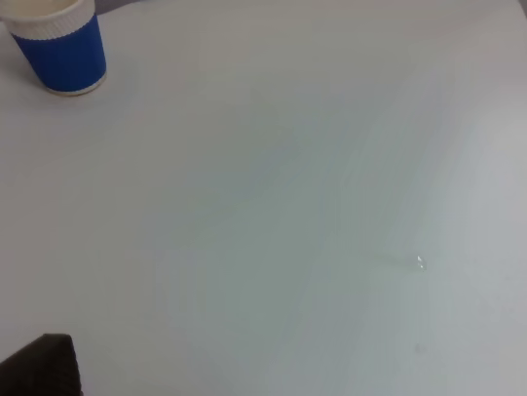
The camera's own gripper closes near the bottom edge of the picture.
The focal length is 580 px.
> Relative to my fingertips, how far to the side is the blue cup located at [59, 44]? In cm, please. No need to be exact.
20 to the left
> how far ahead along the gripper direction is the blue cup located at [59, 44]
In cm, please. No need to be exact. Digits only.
39
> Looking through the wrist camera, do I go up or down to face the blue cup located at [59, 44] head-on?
up
